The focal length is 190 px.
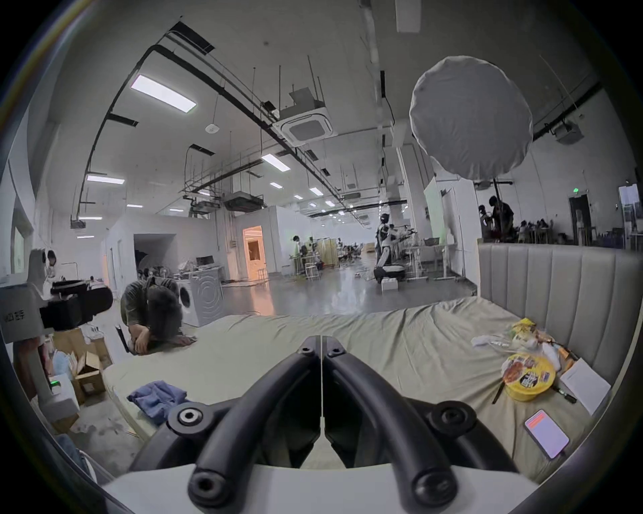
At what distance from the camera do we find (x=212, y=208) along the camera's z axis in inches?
280.65

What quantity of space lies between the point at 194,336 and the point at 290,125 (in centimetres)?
352.3

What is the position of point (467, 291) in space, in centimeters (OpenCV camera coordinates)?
(224.5, 52.5, 234.7)

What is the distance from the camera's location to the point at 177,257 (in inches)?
227.96

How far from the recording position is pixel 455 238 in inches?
126.59

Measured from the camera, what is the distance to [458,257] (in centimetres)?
316.1

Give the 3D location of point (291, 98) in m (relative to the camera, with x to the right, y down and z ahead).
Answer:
(-0.829, -4.425, 4.038)

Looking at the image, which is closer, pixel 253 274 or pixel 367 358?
pixel 367 358

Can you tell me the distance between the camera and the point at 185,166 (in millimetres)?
5811

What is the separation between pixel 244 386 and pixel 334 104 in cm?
638.0

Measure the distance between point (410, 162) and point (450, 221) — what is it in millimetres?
3079

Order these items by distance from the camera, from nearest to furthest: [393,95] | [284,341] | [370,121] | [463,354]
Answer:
[463,354]
[284,341]
[393,95]
[370,121]

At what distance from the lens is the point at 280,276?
290.15 inches

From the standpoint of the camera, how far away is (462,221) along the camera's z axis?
2.677 meters

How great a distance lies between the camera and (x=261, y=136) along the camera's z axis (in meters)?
5.269

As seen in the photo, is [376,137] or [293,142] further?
[376,137]

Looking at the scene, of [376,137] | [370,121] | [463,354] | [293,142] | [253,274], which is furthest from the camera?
[253,274]

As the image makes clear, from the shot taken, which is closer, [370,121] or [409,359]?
[409,359]

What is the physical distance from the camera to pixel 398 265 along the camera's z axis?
399.9cm

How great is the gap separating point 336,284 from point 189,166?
731.9 centimetres

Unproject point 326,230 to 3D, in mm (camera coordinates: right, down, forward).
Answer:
(195, -1107, 7867)

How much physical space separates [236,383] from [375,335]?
64.4 centimetres

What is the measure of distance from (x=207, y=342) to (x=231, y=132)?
21.439ft
